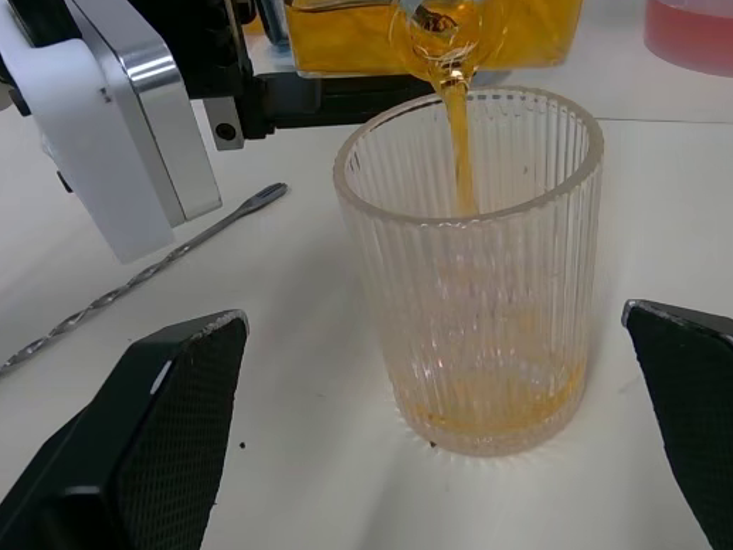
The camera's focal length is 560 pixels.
Q1. For the surface at (543, 509) and the surface at (362, 118), which is farther from the camera? Reply in plain English.
A1. That's the surface at (362, 118).

Q2. Guess how far the surface at (516, 377) is from the lens. Reply in plain English.
A2. Looks like 154mm.

Q3. How big is the depth gap between the surface at (2, 359) and the surface at (455, 167)? Reply in plain English.
A3. About 90mm.

Q4. How far is the surface at (443, 183) from me, looking through this camera? Reply in plain English.
A4. It's 174mm away.

Q5. Estimate how far from the lens the surface at (682, 335) is. Reply in plain English.
A5. Maybe 82mm.

Q6. What's the distance between the surface at (516, 377) and the surface at (2, 359)? Reply in plain English.
A6. They're about 236mm apart.

Q7. dist the surface at (443, 183) to the surface at (362, 118)? Reply in plain English.
A7. I get 35mm.

